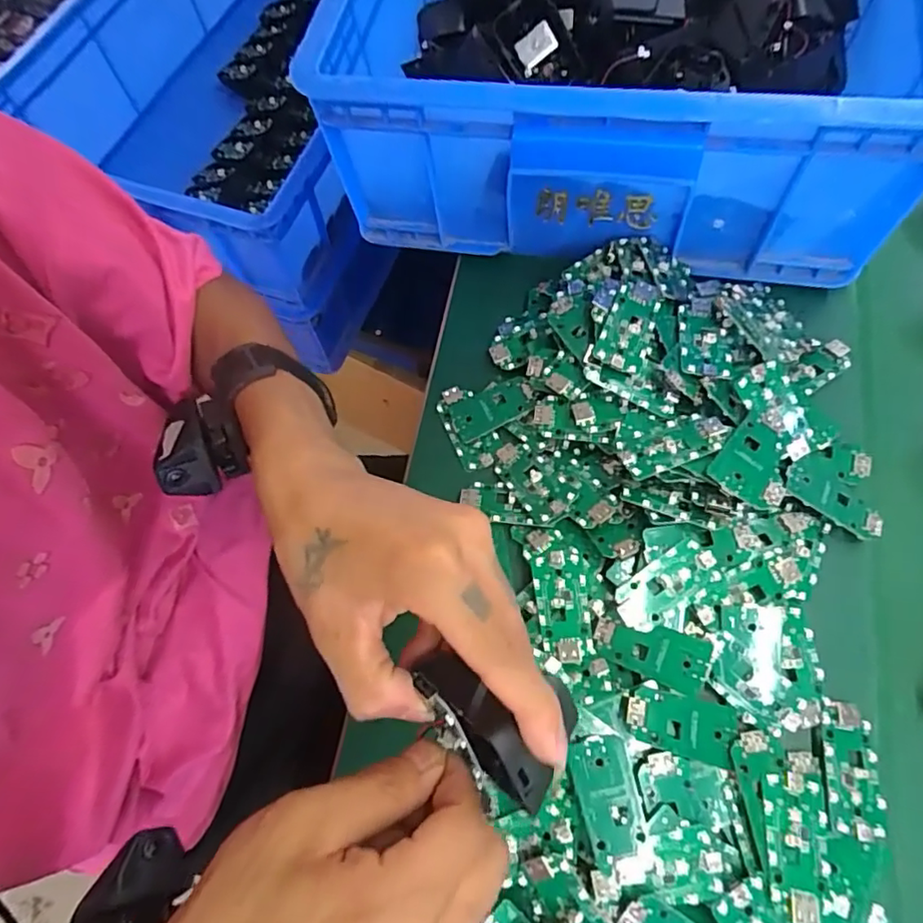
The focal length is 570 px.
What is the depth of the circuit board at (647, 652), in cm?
32.8
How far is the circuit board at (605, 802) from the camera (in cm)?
29.7
